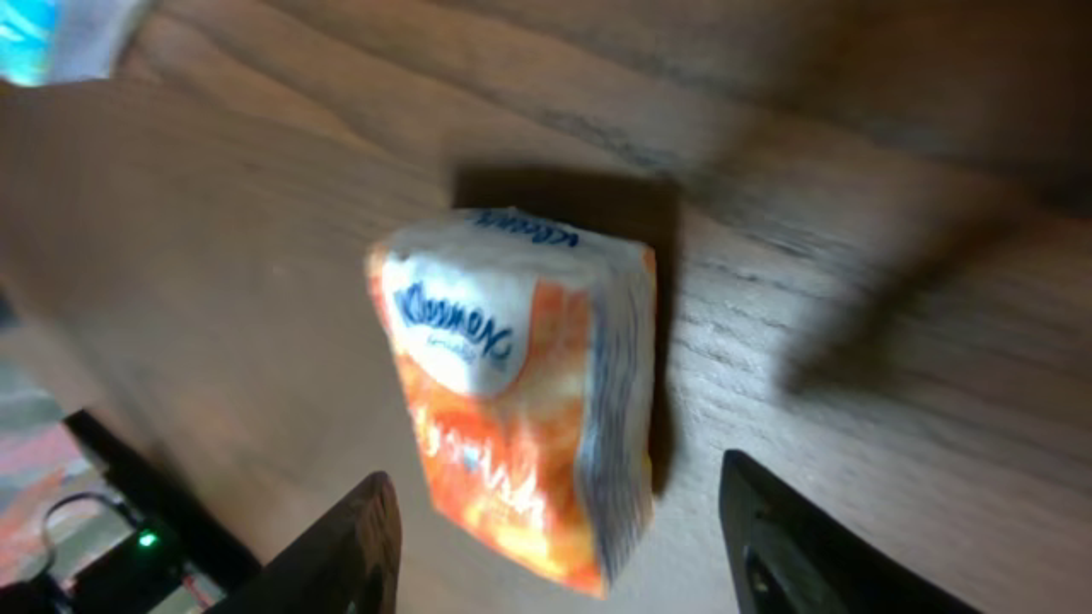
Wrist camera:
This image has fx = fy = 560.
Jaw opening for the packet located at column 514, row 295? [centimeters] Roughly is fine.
5 cm
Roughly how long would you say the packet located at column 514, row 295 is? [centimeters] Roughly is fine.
7 cm
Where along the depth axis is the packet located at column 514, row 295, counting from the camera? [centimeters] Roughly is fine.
9 cm
